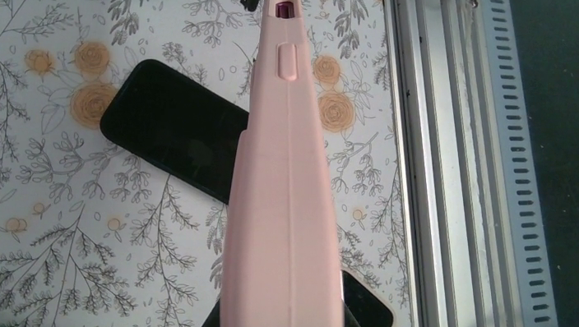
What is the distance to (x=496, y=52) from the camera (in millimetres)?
385

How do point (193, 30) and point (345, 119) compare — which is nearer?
point (193, 30)

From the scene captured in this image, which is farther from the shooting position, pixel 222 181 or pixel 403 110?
pixel 403 110

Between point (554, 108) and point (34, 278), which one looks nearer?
point (34, 278)

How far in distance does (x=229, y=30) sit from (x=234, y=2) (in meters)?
0.029

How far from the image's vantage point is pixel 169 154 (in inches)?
10.91

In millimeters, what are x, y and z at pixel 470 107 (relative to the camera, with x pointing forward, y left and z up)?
(367, -183, 57)

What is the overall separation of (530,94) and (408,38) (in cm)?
14.9

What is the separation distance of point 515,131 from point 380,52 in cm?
16.4

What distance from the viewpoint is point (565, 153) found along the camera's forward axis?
0.386 m

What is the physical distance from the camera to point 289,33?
9.6cm

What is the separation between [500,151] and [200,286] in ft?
1.035

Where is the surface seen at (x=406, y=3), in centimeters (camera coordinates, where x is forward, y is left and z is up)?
(36.8, -12.0, 16.4)

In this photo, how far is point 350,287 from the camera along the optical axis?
0.078 meters

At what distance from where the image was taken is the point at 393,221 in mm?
330

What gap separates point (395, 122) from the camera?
1.137ft

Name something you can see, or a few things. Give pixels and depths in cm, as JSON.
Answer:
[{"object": "pink phone case", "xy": [284, 210], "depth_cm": 6.6}]

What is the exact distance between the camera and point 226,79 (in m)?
0.308
